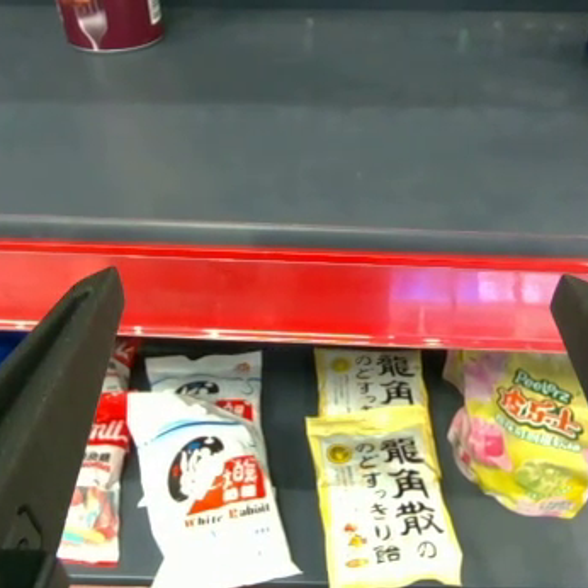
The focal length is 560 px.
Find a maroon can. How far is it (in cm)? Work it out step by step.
Position in the image: (109, 26)
Opposite edges: (63, 26), (162, 26)
Apparent size = 162 − 63 = 99 px
Actual size ≈ 5.4 cm
Distance from the camera = focal length × actual size / apparent size = 560 × 5.4 / 99 = 30.5 cm
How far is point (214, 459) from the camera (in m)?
0.455
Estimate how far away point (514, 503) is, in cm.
47.7
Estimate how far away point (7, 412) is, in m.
0.087
